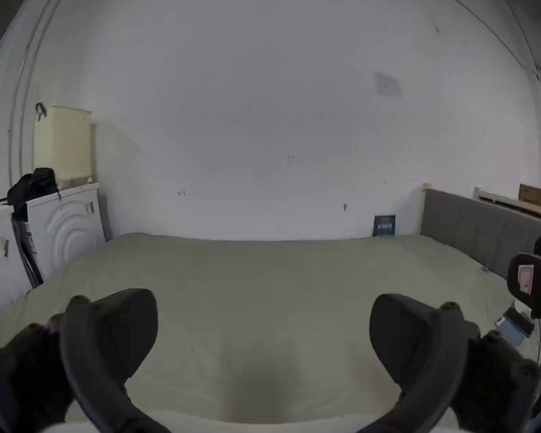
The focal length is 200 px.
Q1. Depth to the surface at (x=111, y=291), please.
A: 102 cm B: 53 cm
A1. B

Q2. How far does the surface at (x=134, y=196) sit from the surface at (x=111, y=291)?
A: 35 cm B: 17 cm C: 74 cm
A2. C

Q3. Is the surface at (x=315, y=266) nearer to the camera than the surface at (x=353, y=141), or the other way round?
A: the surface at (x=315, y=266) B: the surface at (x=353, y=141)
A3. A

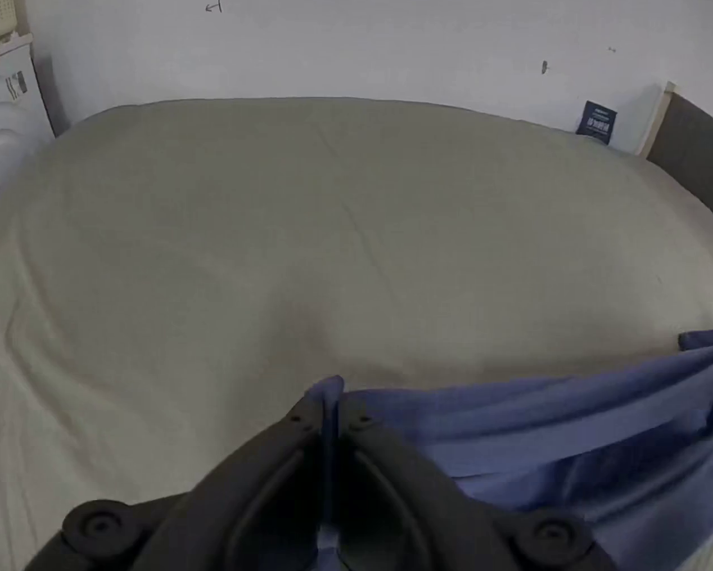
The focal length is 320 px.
Q4. Depth to the surface at (x=454, y=259), please.
A: 34 cm B: 11 cm C: 20 cm D: 59 cm
A4. A

Q5. How far does the surface at (x=360, y=299) sit from the surface at (x=320, y=129)?
A: 141 cm B: 63 cm C: 94 cm D: 42 cm
A5. D

Q6. Is the surface at (x=211, y=8) nearer to the camera than the surface at (x=360, y=299), or the other way round?
A: the surface at (x=360, y=299) B: the surface at (x=211, y=8)
A6. A

